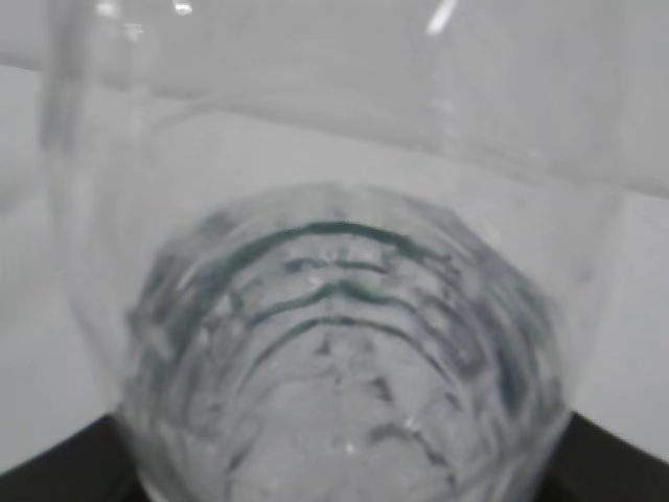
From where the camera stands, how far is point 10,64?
578mm

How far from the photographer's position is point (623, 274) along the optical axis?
1.163 ft

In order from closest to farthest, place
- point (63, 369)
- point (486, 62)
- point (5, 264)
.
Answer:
point (63, 369) < point (5, 264) < point (486, 62)

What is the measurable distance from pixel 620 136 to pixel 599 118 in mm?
24

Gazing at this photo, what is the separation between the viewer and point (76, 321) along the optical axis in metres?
0.303

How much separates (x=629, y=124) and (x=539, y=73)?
83mm

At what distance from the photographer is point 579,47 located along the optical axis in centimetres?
39.4

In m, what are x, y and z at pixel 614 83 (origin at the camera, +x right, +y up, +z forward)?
(0.214, 0.115, 0.400)

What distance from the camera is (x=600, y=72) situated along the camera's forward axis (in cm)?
39.9

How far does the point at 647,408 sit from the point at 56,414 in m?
0.302

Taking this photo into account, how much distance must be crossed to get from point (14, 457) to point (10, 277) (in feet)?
0.432

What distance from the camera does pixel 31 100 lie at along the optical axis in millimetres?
526

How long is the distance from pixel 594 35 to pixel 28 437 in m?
0.440

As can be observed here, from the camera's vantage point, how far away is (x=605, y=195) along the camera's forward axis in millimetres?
437

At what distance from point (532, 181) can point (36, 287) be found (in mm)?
384

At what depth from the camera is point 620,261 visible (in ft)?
1.198

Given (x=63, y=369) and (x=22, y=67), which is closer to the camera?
(x=63, y=369)

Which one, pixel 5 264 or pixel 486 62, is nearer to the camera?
pixel 5 264

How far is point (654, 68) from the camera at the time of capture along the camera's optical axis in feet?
1.261

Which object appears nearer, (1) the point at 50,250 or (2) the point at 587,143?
(1) the point at 50,250

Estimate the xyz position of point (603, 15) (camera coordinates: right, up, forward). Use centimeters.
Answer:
(19.4, 15.8, 37.6)

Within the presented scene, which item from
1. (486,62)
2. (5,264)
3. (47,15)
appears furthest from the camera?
(47,15)

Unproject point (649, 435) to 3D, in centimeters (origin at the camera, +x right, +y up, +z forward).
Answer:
(15.7, -10.2, 26.0)
